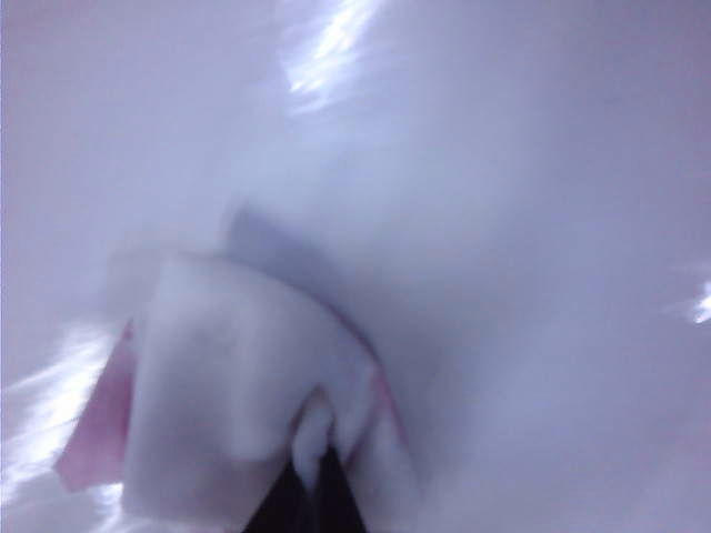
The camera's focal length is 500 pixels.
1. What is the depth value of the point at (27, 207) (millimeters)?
Around 93 millimeters
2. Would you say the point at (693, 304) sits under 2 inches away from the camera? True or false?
False
